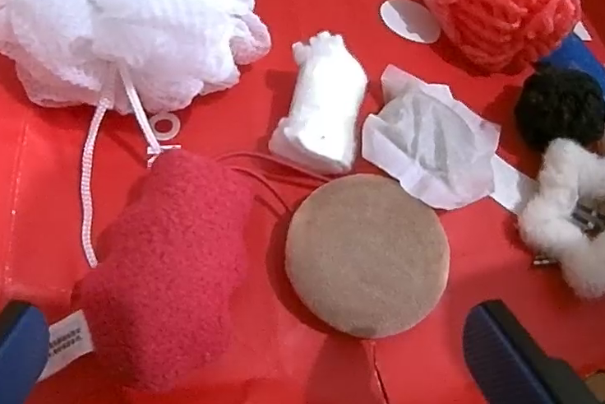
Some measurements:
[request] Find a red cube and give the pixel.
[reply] I can't see the red cube here.
[request] Is there a white folded cloth in view? Return a boolean.
[reply] true
